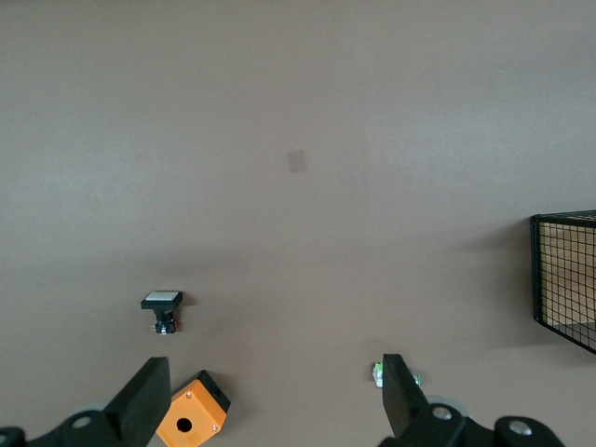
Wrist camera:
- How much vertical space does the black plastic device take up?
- about 3.3 centimetres
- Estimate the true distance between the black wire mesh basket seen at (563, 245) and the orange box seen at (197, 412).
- about 53.2 centimetres
